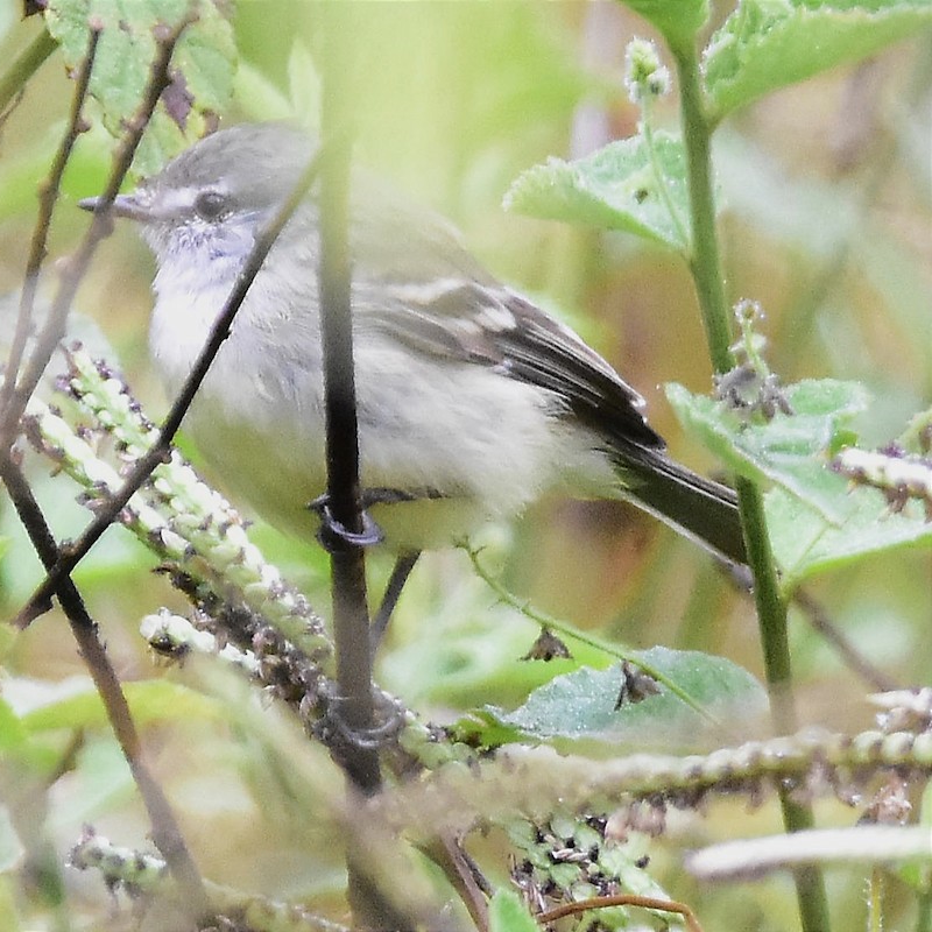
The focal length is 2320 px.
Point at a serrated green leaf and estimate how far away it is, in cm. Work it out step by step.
Pixel: (648, 714)
Edges: (500, 717), (760, 689)
Span in pixels = √((760 - 500)² + (717 - 689)²) = 262 px
True span ≈ 3.8 cm
Depth = focal length · true span / span in pixels = 2320 · 3.8 / 262 = 33.6 cm
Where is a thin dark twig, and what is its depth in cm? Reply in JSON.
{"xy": [66, 286], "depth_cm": 34.4}
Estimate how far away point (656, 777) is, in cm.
27.4
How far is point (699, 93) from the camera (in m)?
0.31
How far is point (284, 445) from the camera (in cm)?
51.6
